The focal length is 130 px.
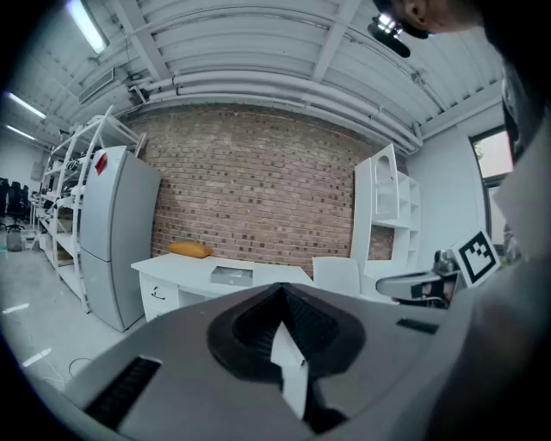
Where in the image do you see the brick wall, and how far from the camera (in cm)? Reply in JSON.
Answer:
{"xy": [257, 189], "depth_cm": 125.2}

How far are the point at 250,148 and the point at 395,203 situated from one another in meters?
1.433

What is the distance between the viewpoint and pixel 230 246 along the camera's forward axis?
1195mm

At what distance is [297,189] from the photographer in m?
1.306

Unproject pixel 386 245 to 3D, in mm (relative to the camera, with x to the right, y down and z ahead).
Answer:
(1485, 329, 1434)

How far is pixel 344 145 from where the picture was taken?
142.3cm

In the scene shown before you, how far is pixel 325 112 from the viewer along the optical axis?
1.254 m

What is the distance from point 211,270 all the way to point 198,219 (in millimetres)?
574

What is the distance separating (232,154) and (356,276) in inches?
66.89

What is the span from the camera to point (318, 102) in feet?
3.732

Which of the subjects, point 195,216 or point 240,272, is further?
point 195,216

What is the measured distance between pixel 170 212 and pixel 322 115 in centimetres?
209.1

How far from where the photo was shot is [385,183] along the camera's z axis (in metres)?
0.911

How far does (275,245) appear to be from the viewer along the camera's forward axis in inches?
49.32

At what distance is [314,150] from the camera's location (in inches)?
53.39

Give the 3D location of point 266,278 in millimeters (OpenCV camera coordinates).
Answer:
(-73, 401, 851)

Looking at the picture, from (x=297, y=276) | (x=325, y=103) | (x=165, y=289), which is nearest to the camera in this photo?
(x=165, y=289)

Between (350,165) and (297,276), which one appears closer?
(297,276)

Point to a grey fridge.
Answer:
(116, 245)
